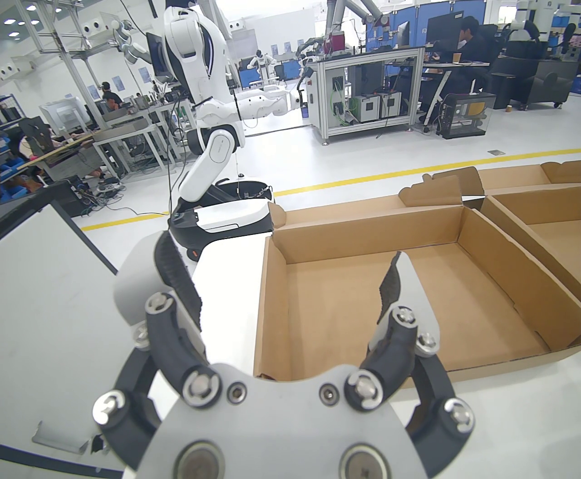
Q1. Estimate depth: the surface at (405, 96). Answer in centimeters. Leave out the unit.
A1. 278.2

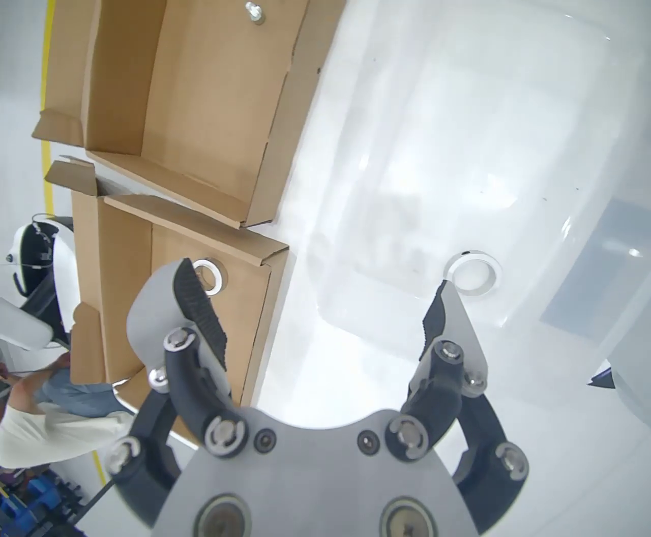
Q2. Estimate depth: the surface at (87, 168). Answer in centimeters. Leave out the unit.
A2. 28.5

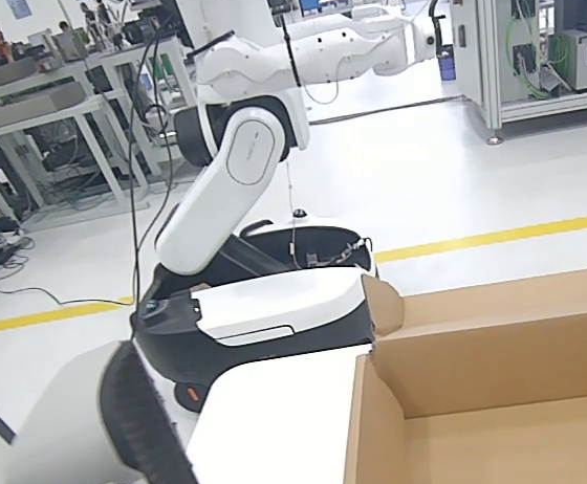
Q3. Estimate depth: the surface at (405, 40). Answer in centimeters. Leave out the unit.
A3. 106.6

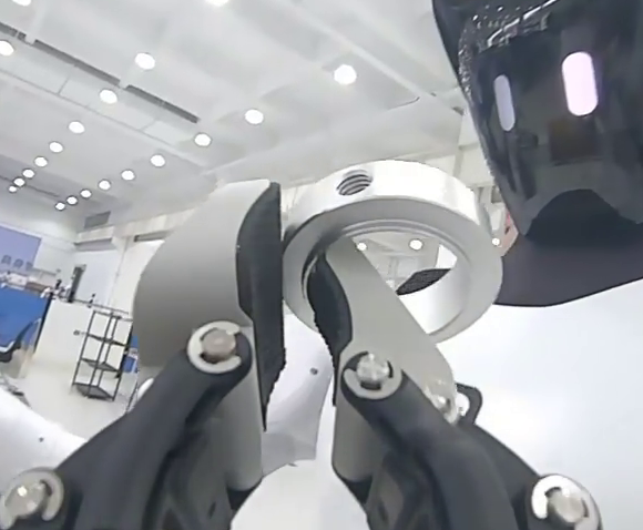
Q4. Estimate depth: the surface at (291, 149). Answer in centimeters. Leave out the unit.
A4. 751.9

